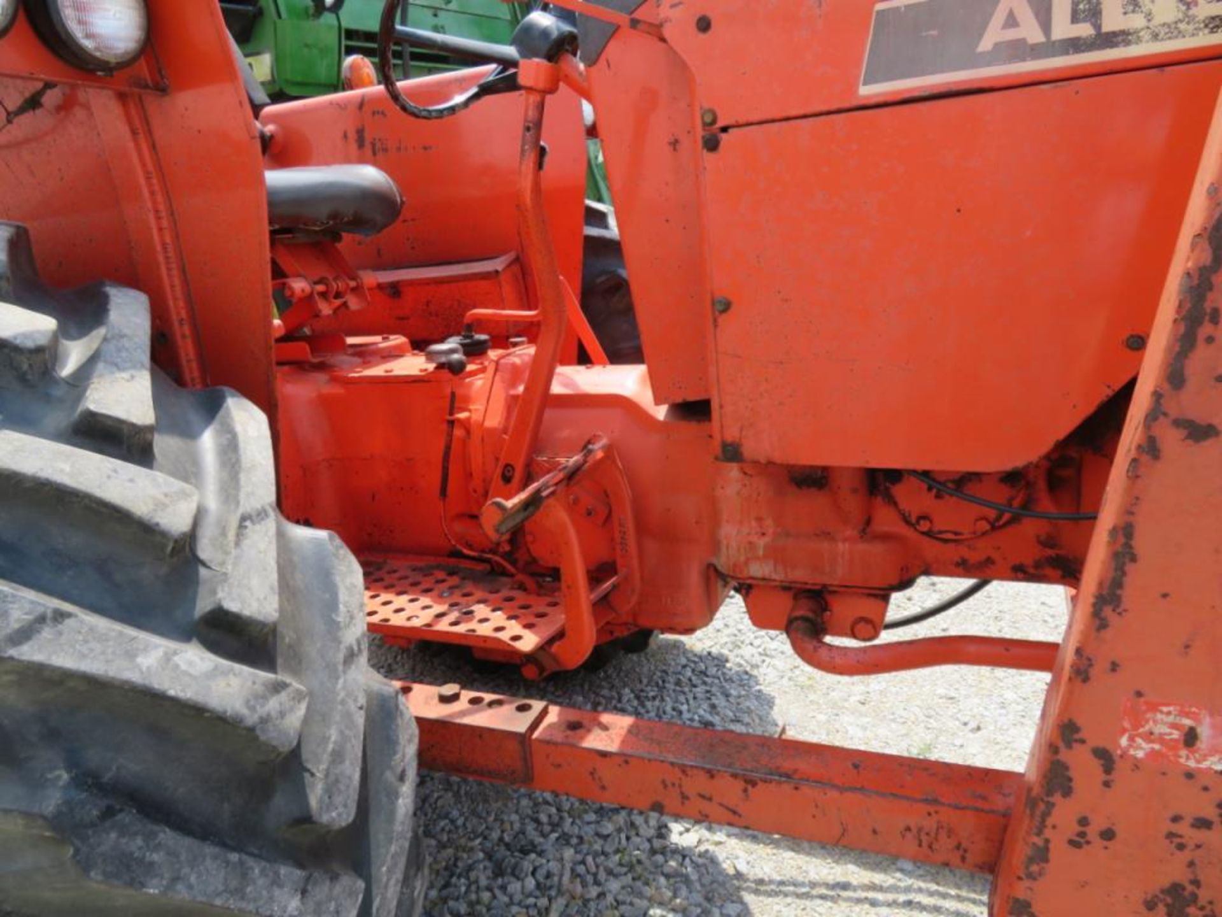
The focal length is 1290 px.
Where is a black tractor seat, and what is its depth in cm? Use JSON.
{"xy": [333, 199], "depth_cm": 269.9}
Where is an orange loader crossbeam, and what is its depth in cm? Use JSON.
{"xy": [720, 775], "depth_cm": 199.2}
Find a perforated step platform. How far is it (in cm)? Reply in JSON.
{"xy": [457, 607], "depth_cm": 251.3}
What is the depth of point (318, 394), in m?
2.710
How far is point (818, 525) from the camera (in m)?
2.258
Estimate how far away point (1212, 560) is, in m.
1.582
